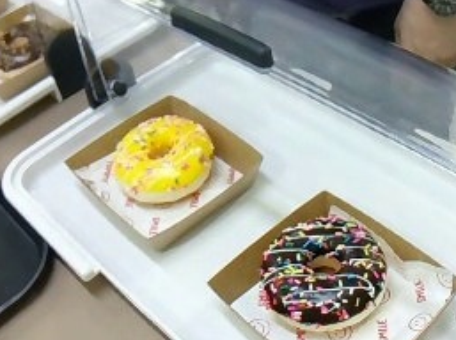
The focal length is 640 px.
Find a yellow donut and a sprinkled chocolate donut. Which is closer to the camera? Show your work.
Yellow donut: at (164, 160), depth ~ 56.4 cm
Sprinkled chocolate donut: at (325, 266), depth ~ 46.1 cm
Comparison: 46.1 < 56.4
Closer: sprinkled chocolate donut
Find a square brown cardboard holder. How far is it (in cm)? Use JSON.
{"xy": [235, 151], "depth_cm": 58.2}
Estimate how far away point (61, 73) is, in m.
0.690
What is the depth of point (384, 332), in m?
0.443
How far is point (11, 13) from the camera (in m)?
0.811
